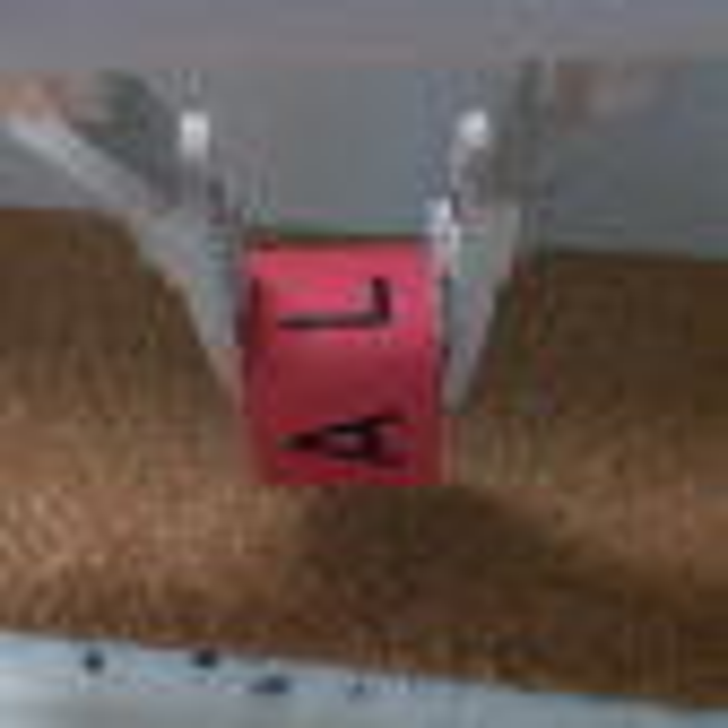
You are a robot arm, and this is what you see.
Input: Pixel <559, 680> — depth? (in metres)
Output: 0.177 metres
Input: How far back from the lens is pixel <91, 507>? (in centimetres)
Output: 22.4 centimetres
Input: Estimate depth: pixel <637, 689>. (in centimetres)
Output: 17.6 centimetres
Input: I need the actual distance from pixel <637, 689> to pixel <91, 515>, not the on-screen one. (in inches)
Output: 5.1 inches
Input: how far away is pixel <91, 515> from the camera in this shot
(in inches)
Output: 8.7 inches
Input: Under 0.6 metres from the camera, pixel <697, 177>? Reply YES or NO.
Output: YES
